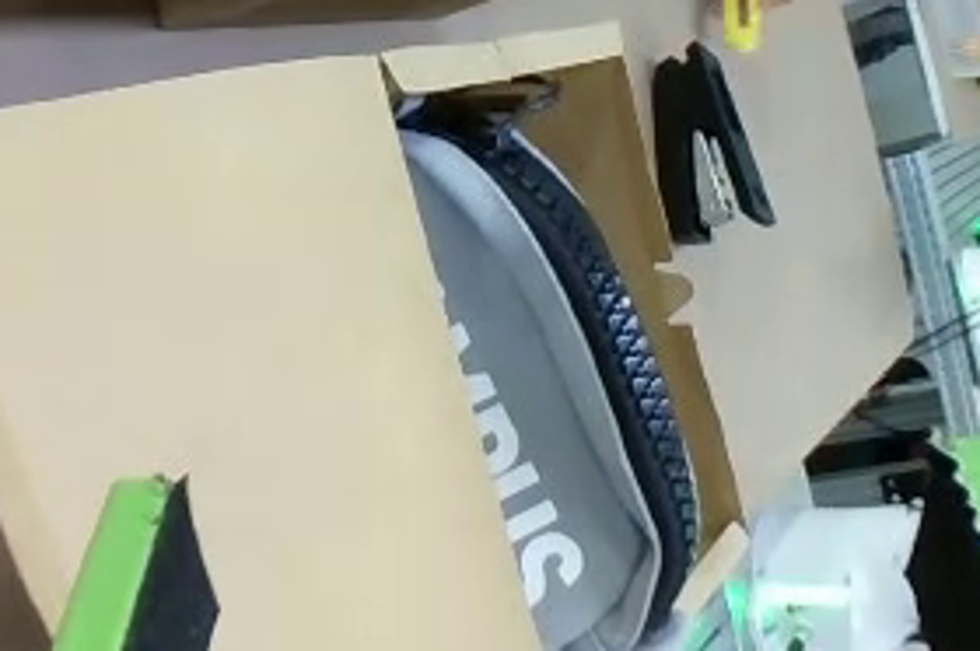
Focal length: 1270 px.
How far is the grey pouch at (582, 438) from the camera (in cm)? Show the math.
True span ≈ 19.4 cm
Endpoints: (489, 117), (643, 648)
Span in pixels = √((643 - 489)² + (648 - 117)²) = 553 px
Depth = focal length · true span / span in pixels = 1270 · 19.4 / 553 = 44.6 cm
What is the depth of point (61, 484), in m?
0.226
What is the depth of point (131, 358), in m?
0.256
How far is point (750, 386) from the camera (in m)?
0.801
